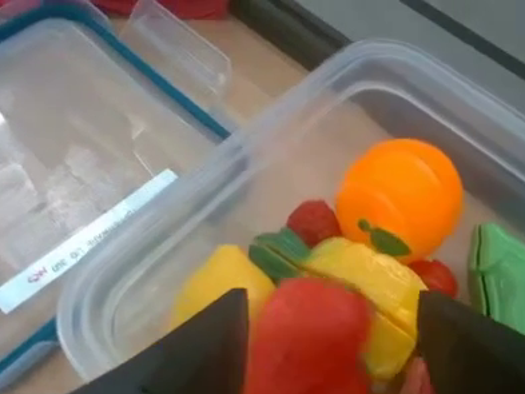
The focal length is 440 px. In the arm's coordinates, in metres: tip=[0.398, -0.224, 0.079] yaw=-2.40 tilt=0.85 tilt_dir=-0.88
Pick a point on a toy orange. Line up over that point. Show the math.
Toy orange: pixel (401, 187)
Spot straight below the gripper: (332, 339)
Gap right in the image ~ 0.030 m
Gap up in the image ~ 0.064 m
Image right, in the arm's axes = (cos(yaw), sin(yaw)) = (cos(-2.40), sin(-2.40)) = (-0.737, -0.675)
Image up, in the arm's axes = (-sin(yaw), cos(yaw)) = (0.675, -0.737)
Move = gap right * image right + gap up * image up = 0.030 * (-0.737, -0.675) + 0.064 * (0.675, -0.737) = (0.021, -0.067) m
New position = tip + move = (0.398, -0.224) + (0.021, -0.067) = (0.419, -0.291) m
Distance to move = sqrt(0.021**2 + (-0.067)**2) = 0.070 m
Lined up before the move (within 0.02 m)? 0.070 >= 0.02, so no
